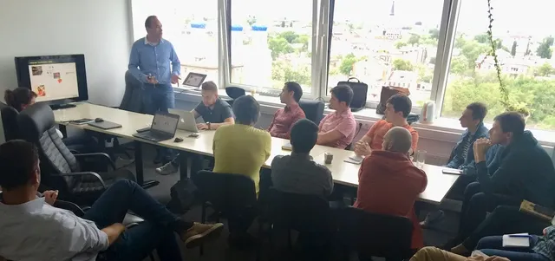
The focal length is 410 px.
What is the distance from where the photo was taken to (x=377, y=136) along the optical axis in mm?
3391

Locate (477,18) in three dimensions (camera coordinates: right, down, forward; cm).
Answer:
(191, -107, 392)

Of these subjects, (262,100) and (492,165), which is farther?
(262,100)

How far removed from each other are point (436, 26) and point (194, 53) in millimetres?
3195

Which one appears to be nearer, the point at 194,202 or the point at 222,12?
the point at 194,202

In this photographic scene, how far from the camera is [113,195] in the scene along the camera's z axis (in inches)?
93.2

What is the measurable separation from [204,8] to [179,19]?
453 mm

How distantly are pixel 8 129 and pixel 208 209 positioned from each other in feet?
5.67

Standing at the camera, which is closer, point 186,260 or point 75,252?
point 75,252

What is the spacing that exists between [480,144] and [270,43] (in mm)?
2975

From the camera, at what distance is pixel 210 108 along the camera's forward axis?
13.3 ft

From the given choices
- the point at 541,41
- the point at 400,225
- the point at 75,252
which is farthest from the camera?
the point at 541,41

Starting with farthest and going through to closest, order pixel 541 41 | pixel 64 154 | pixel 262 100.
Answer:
pixel 262 100
pixel 541 41
pixel 64 154

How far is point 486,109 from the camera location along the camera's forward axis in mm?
3309

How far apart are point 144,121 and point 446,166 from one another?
2.80m

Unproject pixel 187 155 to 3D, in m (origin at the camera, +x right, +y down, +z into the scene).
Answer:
(-0.82, 0.23, 3.74)

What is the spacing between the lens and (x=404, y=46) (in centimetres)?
430

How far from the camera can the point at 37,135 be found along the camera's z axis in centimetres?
278

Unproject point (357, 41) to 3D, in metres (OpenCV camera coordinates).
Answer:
(0.89, -0.99, 4.55)

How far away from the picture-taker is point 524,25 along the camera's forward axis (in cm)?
375

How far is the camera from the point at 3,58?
4.28m

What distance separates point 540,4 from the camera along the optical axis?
145 inches

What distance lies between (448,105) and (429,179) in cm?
180
